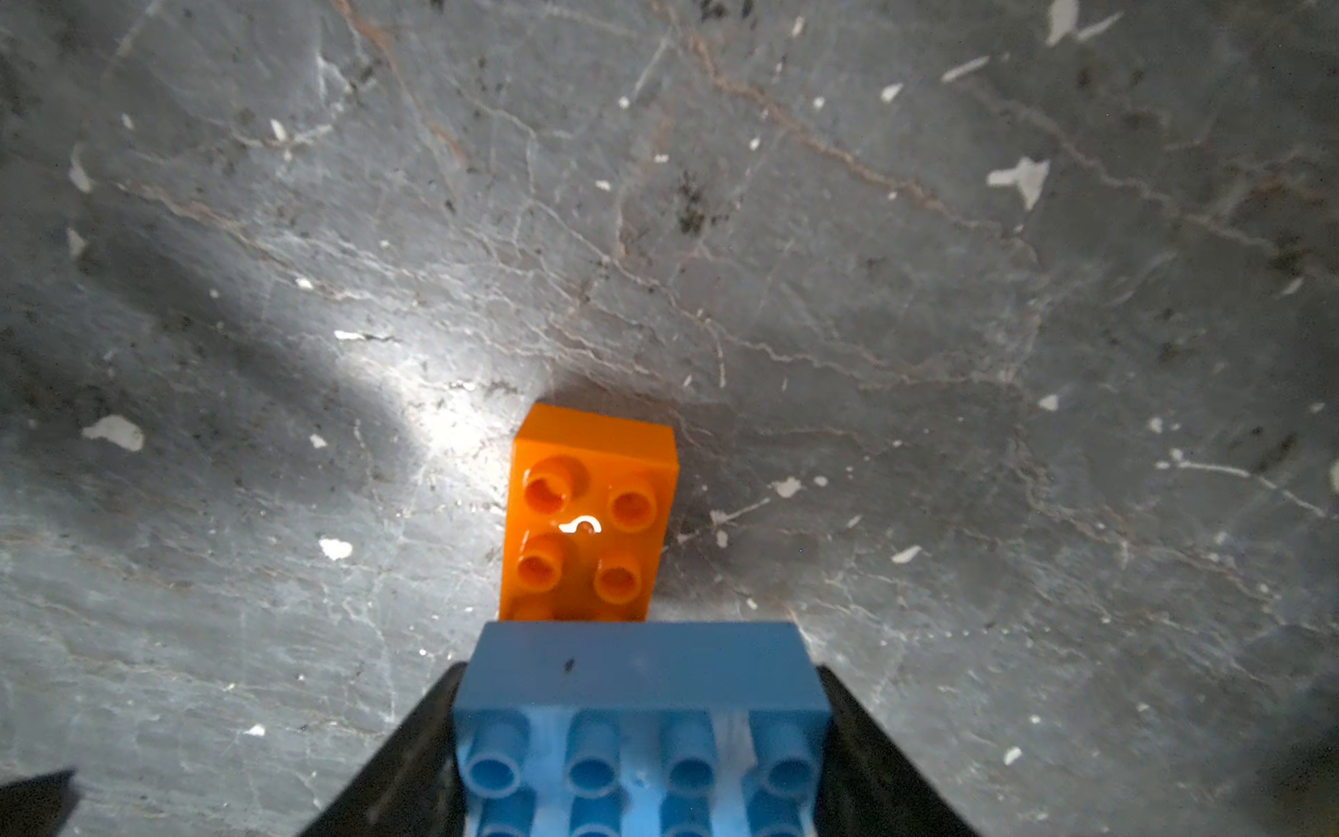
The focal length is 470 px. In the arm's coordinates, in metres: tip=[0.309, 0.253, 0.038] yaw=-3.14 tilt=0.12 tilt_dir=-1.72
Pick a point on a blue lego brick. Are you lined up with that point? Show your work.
Blue lego brick: at (640, 718)
Going straight down, the gripper lands at: (650, 687)
Offset right in the image: about -0.002 m
Offset up in the image: about 0.013 m, ignoring height (the point only appears below the landing spot because of the viewpoint)
Image right, in the arm's axes = (cos(yaw), sin(yaw)) = (cos(-3.14), sin(-3.14)) = (-1.000, -0.002)
Image up, in the arm's axes = (-sin(yaw), cos(yaw)) = (0.002, -1.000)
Move = offset right * image right + offset up * image up = -0.002 * (-1.000, -0.002) + 0.013 * (0.002, -1.000) = (0.002, -0.013) m
Goal = tip + move = (0.309, 0.253) + (0.002, -0.013) = (0.311, 0.240) m
Distance to move = sqrt(0.002^2 + (-0.013)^2) = 0.013 m
Lined up (within 0.02 m)? 0.013 < 0.02, so yes
